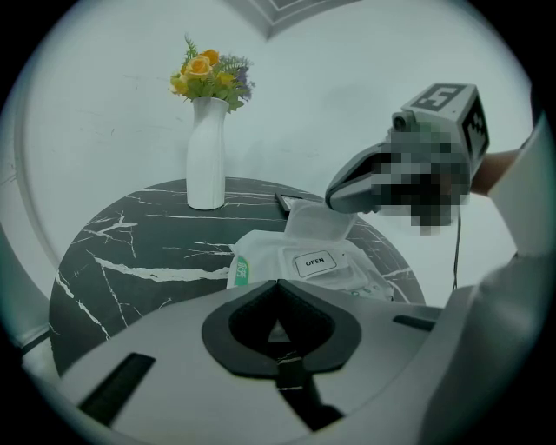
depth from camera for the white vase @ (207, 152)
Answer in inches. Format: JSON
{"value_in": 9.0}
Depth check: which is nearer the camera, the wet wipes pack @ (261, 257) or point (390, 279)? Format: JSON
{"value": "wet wipes pack @ (261, 257)"}
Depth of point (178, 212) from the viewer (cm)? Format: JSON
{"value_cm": 24.7}
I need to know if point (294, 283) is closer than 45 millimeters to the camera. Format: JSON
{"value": false}
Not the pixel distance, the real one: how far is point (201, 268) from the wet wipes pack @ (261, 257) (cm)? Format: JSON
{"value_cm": 8.4}
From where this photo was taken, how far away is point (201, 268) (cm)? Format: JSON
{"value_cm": 14.8}
